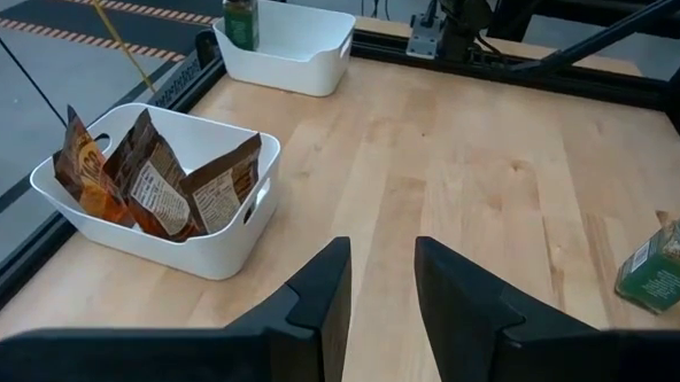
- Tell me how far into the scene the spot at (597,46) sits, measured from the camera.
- about 57.9cm
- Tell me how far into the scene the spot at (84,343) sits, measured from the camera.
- about 3.5cm
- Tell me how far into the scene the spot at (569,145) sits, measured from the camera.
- about 53.2cm
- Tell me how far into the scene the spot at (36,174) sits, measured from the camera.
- about 33.2cm
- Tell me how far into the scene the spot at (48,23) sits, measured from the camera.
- about 260.8cm
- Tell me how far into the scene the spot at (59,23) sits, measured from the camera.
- about 261.5cm
